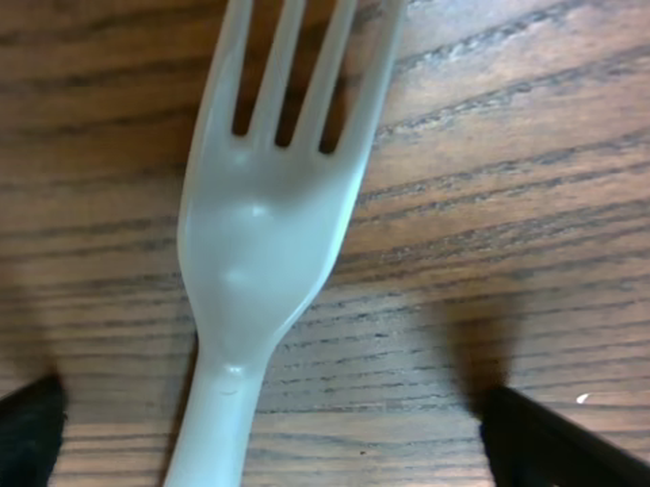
Question: To lose sight of the white handle as quickly as possible by panning, which way should the camera go, left or right?
Answer: Right

Question: Would tapping the white handle from the right move it closer to the middle of the image?
Answer: No

